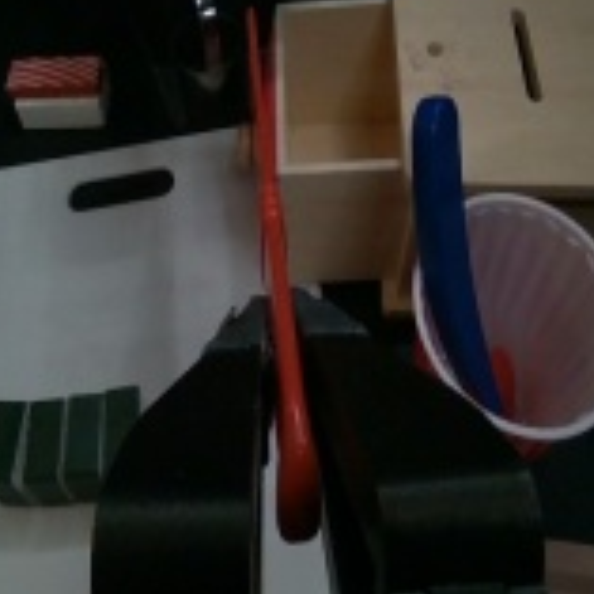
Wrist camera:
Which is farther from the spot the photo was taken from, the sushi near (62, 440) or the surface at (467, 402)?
the sushi near (62, 440)

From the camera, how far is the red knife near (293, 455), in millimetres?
roughly 100 millimetres

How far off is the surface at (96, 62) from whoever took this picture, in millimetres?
roughly 449 millimetres

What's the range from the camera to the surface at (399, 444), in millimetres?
roughly 82 millimetres

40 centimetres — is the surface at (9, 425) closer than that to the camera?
yes

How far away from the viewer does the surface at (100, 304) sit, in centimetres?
roughly 39.9 centimetres

